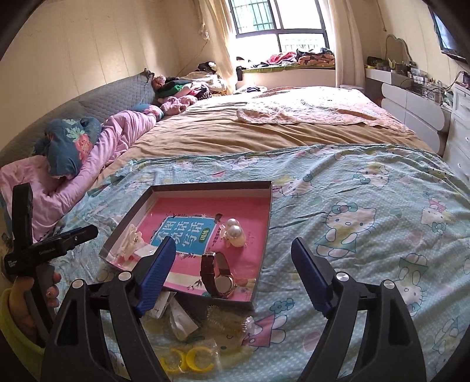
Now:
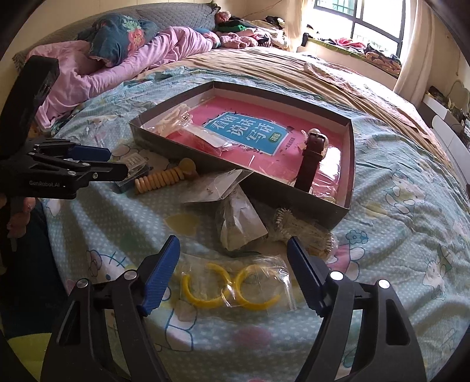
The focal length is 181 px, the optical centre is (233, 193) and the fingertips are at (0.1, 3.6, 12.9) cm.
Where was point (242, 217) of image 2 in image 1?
[180, 321]
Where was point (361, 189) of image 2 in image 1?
[286, 256]
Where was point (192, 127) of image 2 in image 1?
[142, 247]
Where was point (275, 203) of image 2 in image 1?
[205, 302]
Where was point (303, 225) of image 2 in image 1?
[225, 314]
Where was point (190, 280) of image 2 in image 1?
[165, 360]
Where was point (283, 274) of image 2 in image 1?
[215, 351]
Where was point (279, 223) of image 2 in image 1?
[209, 316]
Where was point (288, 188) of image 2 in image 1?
[204, 297]
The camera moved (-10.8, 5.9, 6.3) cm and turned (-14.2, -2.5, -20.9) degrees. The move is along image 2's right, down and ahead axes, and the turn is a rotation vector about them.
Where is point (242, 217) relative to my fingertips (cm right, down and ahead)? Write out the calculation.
Same point in image 1: (180, 321)
Lens distortion: too large to triangulate
Estimated depth: about 14.6 cm
Right of the camera = (x - centre x) * depth / focal length = (242 - 233) * 14.6 / 181 = 0.7 cm
Down from the camera = (y - centre y) * depth / focal length = (217 - 193) * 14.6 / 181 = 1.9 cm
From the fingertips = (right, down, depth) - fingertips = (0.7, 1.9, 14.6) - (0.1, 3.6, 12.9) = (0.6, -1.7, 1.7) cm
Between the fingers? no
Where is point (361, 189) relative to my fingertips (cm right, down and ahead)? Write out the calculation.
Same point in image 1: (286, 256)
Lens distortion: too large to triangulate
Estimated depth: about 19.4 cm
Right of the camera: about 16.9 cm
Down from the camera: about -0.5 cm
From the fingertips = (right, down, depth) - fingertips = (16.9, -0.5, 19.4) - (0.1, 3.6, 12.9) = (16.8, -4.1, 6.5) cm
Between the fingers? no
